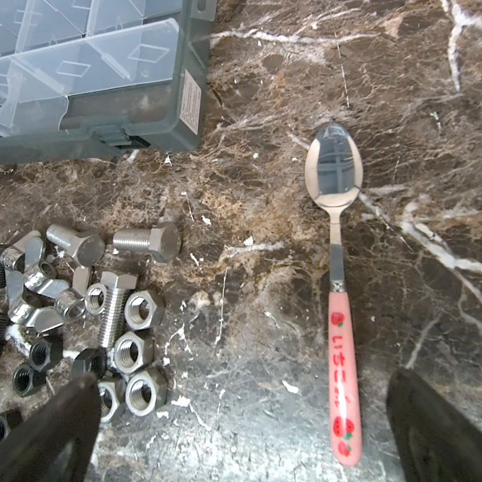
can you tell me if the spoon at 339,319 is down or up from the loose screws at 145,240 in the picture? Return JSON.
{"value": "down"}
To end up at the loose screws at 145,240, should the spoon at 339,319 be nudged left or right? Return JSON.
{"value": "left"}
